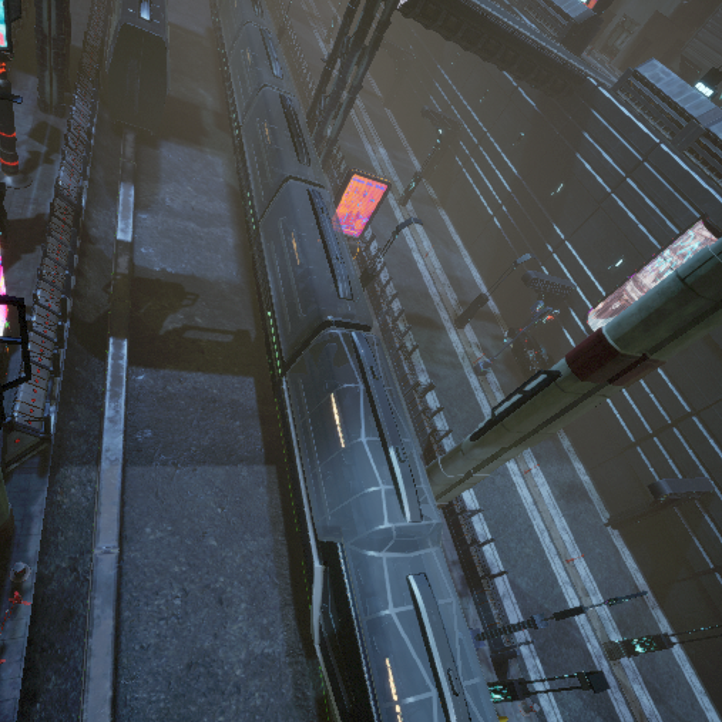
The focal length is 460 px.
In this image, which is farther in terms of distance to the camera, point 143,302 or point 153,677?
point 143,302

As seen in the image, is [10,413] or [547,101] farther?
[547,101]

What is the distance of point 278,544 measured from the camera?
15627mm

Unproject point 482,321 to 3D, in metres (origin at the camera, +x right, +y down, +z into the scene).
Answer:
(7.63, -2.43, 29.80)

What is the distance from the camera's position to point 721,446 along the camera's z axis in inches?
803

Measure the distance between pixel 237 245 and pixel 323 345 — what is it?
11588mm

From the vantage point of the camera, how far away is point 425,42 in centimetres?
4327

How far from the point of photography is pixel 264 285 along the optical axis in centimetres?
1985

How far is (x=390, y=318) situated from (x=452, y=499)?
9.99 m

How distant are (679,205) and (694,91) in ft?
19.7

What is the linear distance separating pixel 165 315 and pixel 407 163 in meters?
28.6

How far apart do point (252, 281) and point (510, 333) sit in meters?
15.1

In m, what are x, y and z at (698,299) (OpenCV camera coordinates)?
(6.71, -1.18, 9.61)

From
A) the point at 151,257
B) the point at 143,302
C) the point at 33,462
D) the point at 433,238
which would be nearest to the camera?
the point at 33,462

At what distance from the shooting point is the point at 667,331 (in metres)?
10.4

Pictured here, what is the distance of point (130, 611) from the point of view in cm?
1235

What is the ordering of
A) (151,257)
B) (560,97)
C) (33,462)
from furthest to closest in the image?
(560,97), (151,257), (33,462)

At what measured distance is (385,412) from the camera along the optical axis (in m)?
13.1

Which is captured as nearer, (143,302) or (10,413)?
(10,413)

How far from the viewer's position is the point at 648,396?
22.8 meters

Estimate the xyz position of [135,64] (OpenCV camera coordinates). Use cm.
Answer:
(-1129, -1470, 2311)

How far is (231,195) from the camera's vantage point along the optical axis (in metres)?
27.4

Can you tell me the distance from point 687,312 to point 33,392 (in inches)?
677
